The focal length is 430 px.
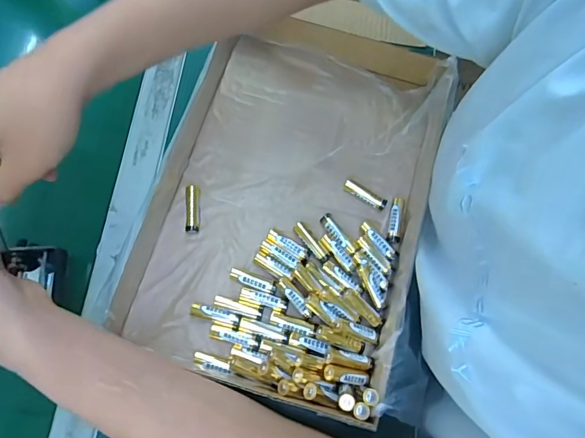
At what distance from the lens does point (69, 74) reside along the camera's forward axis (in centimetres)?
30.0

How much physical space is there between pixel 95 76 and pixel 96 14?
42 millimetres

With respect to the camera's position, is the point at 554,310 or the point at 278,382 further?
the point at 278,382

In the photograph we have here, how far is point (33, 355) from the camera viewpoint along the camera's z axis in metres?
0.302

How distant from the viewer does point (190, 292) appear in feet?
1.436

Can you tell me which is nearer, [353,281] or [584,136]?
[584,136]

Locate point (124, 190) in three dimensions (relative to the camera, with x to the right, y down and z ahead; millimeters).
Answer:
(-181, -31, 465)

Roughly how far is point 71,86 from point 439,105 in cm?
36.4

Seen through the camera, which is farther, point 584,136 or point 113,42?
point 113,42

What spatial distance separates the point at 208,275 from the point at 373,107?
0.879 feet

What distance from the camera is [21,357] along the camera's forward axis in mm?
301

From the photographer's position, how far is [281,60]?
0.512 metres

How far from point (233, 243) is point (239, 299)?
0.197 ft

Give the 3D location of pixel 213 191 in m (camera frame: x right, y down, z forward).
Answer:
(-0.085, -0.030, 0.465)

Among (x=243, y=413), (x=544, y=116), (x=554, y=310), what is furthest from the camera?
(x=243, y=413)

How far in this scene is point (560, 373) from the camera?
8.66 inches

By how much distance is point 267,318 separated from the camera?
16.98 inches

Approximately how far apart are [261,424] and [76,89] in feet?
0.954

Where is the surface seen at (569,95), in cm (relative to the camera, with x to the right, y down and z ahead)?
(15.0, -6.7, 23.6)

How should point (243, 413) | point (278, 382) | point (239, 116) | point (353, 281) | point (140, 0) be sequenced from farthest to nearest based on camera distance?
point (239, 116) → point (353, 281) → point (278, 382) → point (243, 413) → point (140, 0)

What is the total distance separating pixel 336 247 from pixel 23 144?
28.7 cm

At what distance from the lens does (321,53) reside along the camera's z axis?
1.667 feet

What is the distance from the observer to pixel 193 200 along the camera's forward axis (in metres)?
0.448
